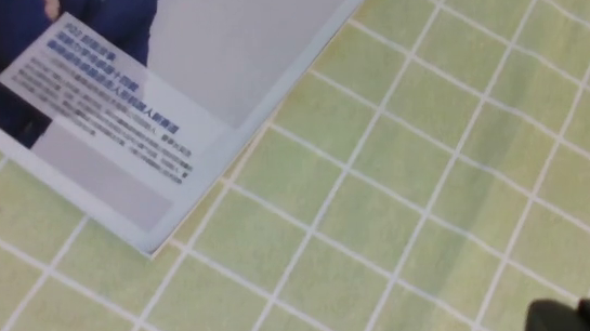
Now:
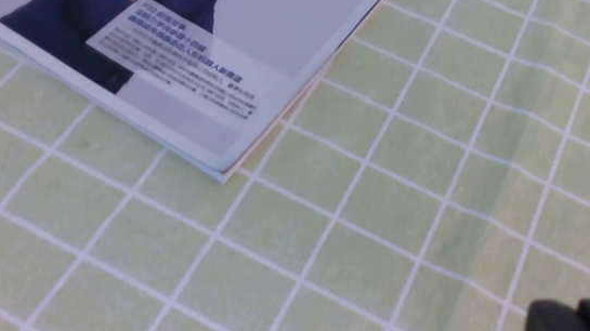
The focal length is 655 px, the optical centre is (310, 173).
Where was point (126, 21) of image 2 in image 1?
[44, 48]
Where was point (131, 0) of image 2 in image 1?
[51, 19]
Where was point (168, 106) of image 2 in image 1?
[92, 163]
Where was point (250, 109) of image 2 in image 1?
[185, 170]
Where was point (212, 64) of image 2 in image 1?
[145, 108]
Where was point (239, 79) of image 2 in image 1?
[175, 129]
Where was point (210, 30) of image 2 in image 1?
[144, 62]
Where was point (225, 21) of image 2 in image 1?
[162, 48]
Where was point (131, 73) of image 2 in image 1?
[49, 120]
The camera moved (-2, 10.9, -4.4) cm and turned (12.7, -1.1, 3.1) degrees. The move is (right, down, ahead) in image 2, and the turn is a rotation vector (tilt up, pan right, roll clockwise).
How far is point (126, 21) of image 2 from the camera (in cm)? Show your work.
In image 1: (44, 48)
Lens distortion: small
Without the rotation = (44, 48) rotated by (-12.7, 1.1, -3.1) degrees = (60, 209)
Parallax in y = 209 − 21 = 188 px
Pixels from centre = 209 − 173 = 36 px
Depth = (focal length × move down − pixels from centre × move ahead) / parallax = (655 × 10.9 − 36 × (-4.4)) / 188 = (7139.5 − (-158.4)) / 188 = 7297.9 / 188 = 38.8 cm
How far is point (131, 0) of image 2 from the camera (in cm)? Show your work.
In image 1: (51, 19)
Lens distortion: small
Without the rotation = (51, 19) rotated by (-12.7, 1.1, -3.1) degrees = (68, 181)
Parallax in y = 181 − 0 = 181 px
Pixels from centre = 181 − 173 = 8 px
Depth = (focal length × move down − pixels from centre × move ahead) / parallax = (655 × 10.9 − 8 × (-4.4)) / 181 = (7139.5 − (-35.2)) / 181 = 7174.7 / 181 = 39.6 cm
